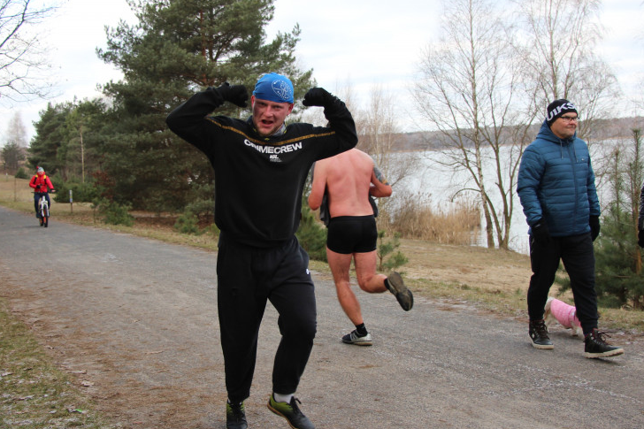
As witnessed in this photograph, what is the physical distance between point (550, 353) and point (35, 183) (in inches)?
759

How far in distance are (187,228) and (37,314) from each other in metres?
12.8

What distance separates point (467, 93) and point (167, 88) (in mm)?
16525

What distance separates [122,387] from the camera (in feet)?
15.6

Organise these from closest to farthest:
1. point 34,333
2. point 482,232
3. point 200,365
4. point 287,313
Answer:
1. point 287,313
2. point 200,365
3. point 34,333
4. point 482,232

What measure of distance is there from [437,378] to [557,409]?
97 cm

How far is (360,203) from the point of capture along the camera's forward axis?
19.2 feet

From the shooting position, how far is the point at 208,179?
2782cm

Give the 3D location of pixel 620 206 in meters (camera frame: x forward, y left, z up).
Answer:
(9.42, -4.29, 0.11)

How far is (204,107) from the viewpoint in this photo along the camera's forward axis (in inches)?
142

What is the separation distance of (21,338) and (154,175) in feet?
68.7

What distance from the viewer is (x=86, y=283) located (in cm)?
965

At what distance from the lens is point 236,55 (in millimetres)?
26000

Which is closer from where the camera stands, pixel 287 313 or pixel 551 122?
pixel 287 313

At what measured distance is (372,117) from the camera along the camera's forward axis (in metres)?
49.0

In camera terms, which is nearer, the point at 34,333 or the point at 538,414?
the point at 538,414

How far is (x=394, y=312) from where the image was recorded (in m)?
7.63

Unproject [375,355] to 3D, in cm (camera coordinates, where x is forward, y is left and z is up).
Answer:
(565, -47, -123)

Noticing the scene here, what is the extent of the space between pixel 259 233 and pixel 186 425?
1.36 m

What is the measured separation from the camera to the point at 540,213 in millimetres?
5618

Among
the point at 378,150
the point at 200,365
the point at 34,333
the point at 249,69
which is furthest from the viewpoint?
the point at 378,150

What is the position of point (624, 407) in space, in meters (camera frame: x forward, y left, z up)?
(4.29, -2.00, -1.27)

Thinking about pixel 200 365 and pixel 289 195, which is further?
pixel 200 365
